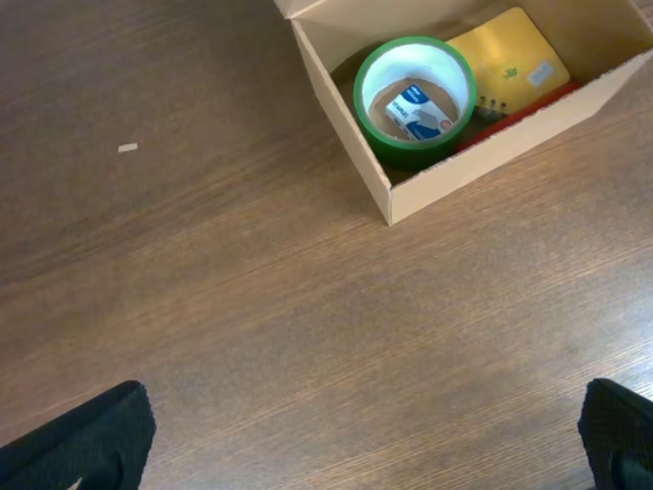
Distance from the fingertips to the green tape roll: 12.5 inches.
